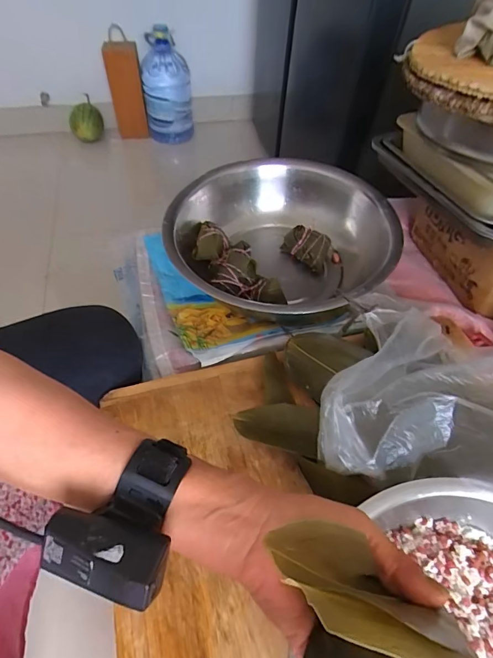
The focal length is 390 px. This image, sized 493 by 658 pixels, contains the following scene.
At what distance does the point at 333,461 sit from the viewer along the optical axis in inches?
15.72

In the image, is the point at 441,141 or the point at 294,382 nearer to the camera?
the point at 294,382

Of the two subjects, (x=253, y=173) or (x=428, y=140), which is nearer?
(x=428, y=140)

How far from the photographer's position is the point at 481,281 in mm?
613

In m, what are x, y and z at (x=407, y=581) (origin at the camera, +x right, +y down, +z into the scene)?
(0.095, 0.150, 0.230)

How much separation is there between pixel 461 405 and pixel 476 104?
1.079ft

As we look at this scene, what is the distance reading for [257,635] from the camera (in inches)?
14.23

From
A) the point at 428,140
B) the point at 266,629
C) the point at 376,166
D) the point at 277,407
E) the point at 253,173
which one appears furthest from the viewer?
the point at 376,166

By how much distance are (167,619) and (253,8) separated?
2.312 m

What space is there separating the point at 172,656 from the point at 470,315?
1.937ft

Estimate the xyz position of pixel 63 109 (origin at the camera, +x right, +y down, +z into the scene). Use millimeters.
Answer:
(-800, -960, 1698)

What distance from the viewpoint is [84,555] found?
20.7cm

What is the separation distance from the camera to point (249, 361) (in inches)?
21.38

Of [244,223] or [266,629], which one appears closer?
[266,629]

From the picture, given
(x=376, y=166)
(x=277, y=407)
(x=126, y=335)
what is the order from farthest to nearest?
(x=376, y=166) > (x=126, y=335) > (x=277, y=407)

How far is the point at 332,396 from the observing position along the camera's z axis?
397 millimetres

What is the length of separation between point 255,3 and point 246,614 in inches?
89.34

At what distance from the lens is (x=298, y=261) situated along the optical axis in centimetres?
73.8

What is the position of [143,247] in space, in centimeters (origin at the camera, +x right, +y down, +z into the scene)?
(-19.3, -15.2, 72.9)

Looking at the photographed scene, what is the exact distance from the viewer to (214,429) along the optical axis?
0.487 metres

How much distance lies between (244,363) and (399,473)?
0.238 metres

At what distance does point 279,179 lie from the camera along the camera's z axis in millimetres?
760

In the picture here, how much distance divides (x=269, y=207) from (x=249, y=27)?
5.874 feet
